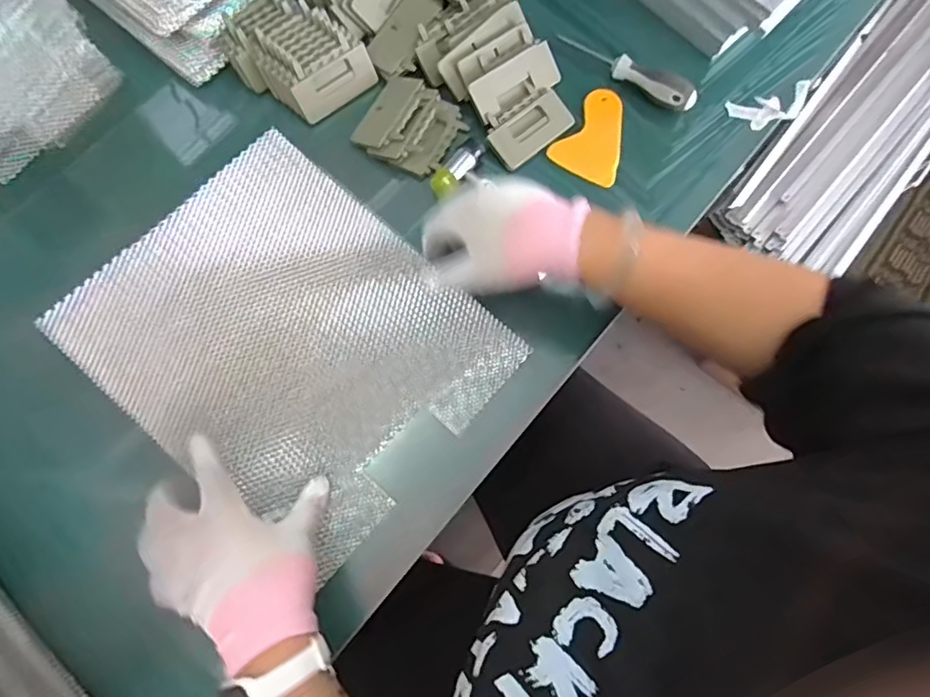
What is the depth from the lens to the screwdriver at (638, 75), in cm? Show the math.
Opposite edges: (557, 37), (697, 99)
Actual size parallel to the image plane ≈ 15.4 cm
Size in the image = √((697 − 557)² + (99 − 37)²) = 153 px
Focal length ≈ 560 px
Depth = focal length × actual size / size in the image = 560 × 15.4 / 153 = 56.4 cm
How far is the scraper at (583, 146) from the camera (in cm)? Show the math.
Opposite edges: (601, 88), (601, 187)
Actual size parallel to the image plane ≈ 10.0 cm
Size in the image = 187 − 88 = 99 px
Depth = focal length × actual size / size in the image = 560 × 10.0 / 99 = 56.6 cm
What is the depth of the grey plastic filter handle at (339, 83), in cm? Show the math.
Opposite edges: (294, 111), (371, 62)
Actual size parallel to the image plane ≈ 9.1 cm
Size in the image = √((371 − 294)² + (111 − 62)²) = 91 px
Depth = focal length × actual size / size in the image = 560 × 9.1 / 91 = 56.0 cm
